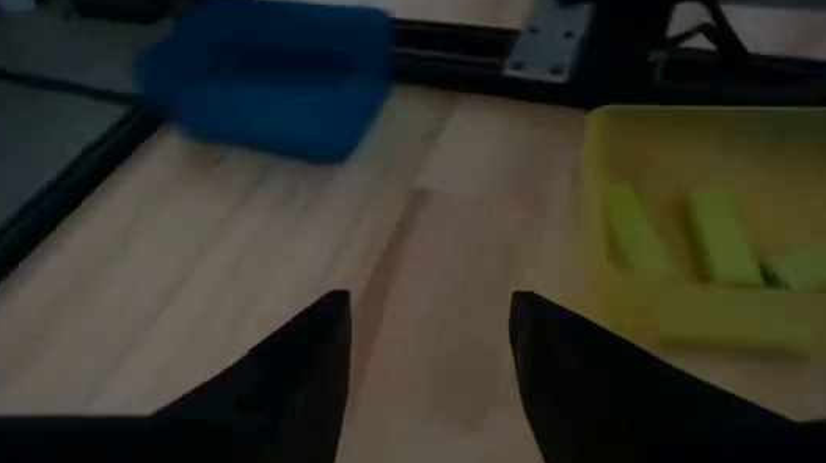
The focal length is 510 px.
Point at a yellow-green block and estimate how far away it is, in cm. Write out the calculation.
Pixel: (723, 248)
Endpoints: (698, 246), (744, 231)
Size in pixels = √((744 - 698)² + (246 - 231)²) = 48 px
Actual size ≈ 2.6 cm
Depth = focal length · actual size / size in pixels = 510 · 2.6 / 48 = 27.6 cm
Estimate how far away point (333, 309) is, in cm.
9.5
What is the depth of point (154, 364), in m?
0.292
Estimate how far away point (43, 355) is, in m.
0.306
